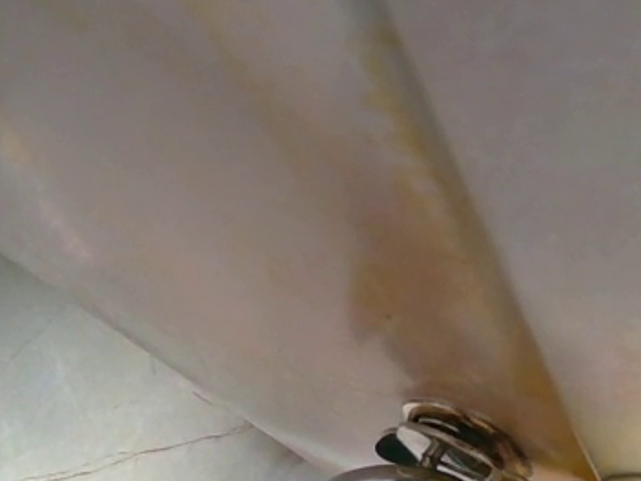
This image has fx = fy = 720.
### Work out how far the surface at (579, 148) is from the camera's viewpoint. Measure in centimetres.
5 centimetres

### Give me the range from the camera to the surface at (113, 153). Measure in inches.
3 inches

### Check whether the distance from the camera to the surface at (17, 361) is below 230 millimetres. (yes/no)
yes

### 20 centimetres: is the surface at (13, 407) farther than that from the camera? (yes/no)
no

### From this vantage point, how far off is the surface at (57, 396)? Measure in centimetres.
13 centimetres

